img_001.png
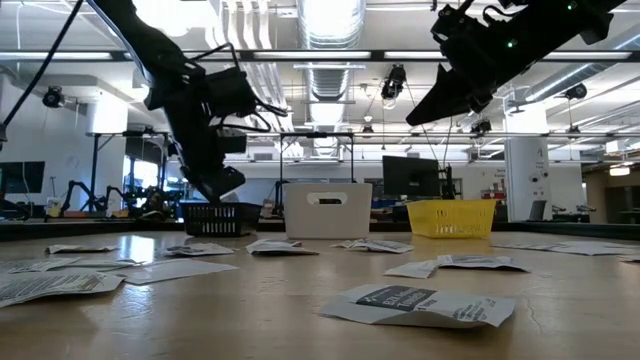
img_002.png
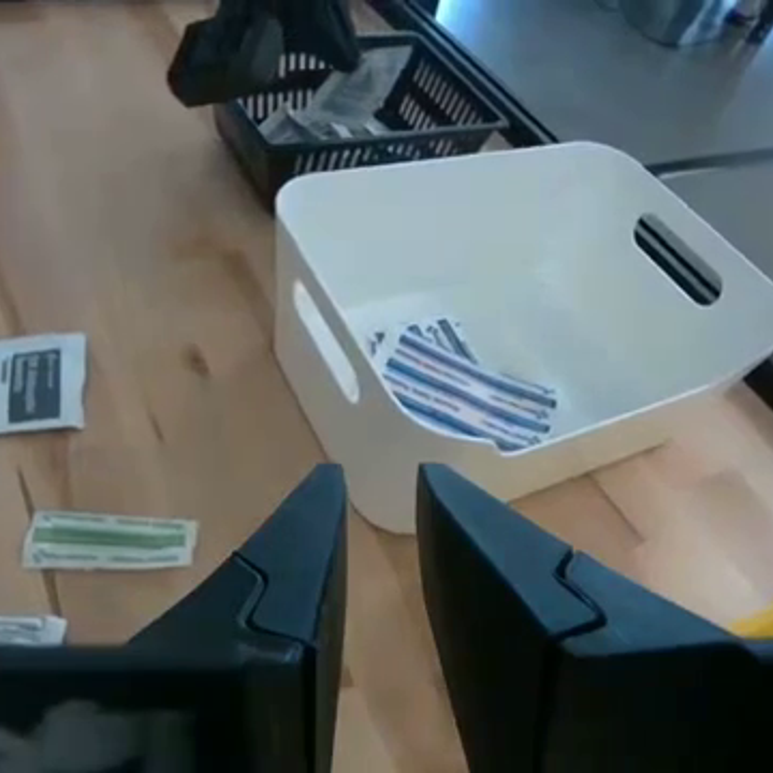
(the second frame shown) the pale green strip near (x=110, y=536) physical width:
2.1 centimeters
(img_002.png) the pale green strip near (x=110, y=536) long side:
6.1 centimeters
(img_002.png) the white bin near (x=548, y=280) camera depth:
38.9 centimeters
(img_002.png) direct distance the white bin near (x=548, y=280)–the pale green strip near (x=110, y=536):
26.7 centimeters
